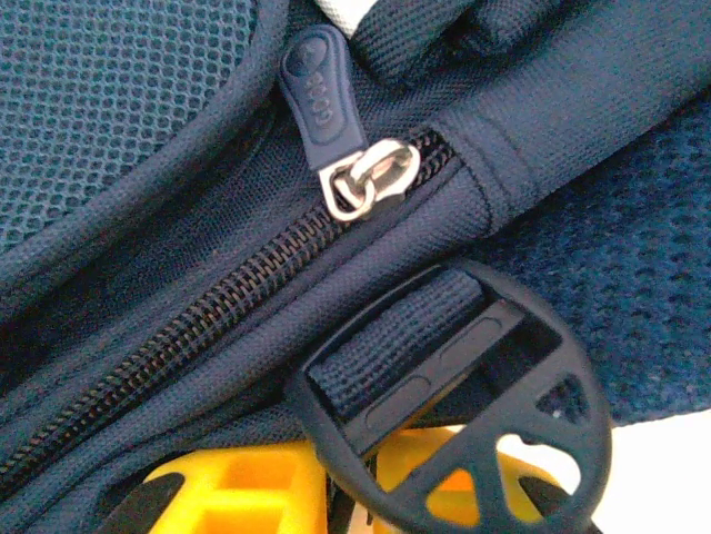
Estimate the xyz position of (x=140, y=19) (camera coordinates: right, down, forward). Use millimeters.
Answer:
(-31, -37, 64)

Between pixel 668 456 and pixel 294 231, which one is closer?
pixel 294 231

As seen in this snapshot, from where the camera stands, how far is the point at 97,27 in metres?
0.063

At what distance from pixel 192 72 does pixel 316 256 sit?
0.106 ft

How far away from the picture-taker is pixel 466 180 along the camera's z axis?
0.065 m

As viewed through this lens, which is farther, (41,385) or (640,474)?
(640,474)

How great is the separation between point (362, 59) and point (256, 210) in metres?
0.030

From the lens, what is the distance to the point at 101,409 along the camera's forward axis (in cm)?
6.6

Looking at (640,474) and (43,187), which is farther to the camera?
(640,474)

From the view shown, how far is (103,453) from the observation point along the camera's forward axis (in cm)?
6.6

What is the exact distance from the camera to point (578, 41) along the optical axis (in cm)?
7.0

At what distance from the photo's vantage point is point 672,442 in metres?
0.101

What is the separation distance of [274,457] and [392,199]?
4.2 cm

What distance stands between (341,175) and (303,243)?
0.012 m

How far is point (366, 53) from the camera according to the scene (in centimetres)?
7.0

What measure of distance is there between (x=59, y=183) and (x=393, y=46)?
54 mm

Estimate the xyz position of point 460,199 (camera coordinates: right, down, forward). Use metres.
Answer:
(0.017, -0.011, 0.065)

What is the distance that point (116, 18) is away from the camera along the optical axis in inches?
2.48

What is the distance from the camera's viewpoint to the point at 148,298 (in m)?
0.069

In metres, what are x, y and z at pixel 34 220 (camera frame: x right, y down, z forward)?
(-0.045, -0.007, 0.062)

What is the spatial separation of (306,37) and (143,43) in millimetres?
24
